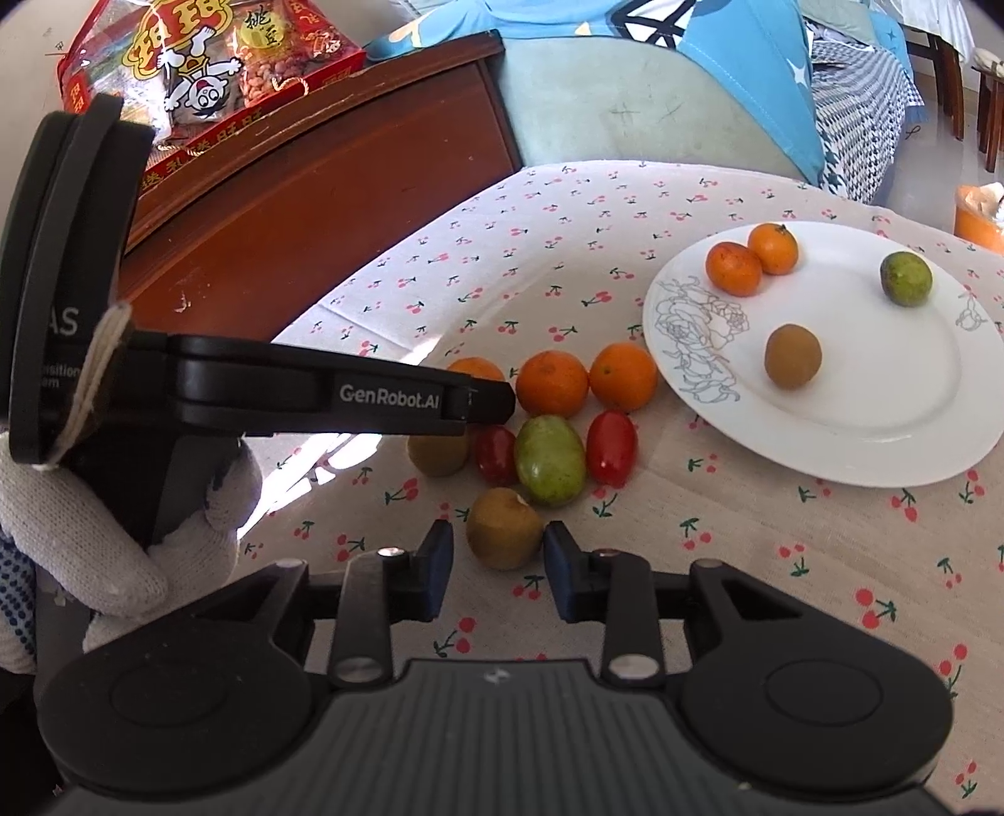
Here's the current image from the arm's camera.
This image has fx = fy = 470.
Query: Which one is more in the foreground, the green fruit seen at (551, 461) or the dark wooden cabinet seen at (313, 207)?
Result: The green fruit is closest.
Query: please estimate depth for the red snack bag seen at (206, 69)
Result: About 34.6 centimetres.
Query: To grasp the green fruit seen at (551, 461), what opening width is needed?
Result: Around 2.8 centimetres across.
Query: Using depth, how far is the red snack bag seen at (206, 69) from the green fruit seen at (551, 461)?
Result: Roughly 58.0 centimetres.
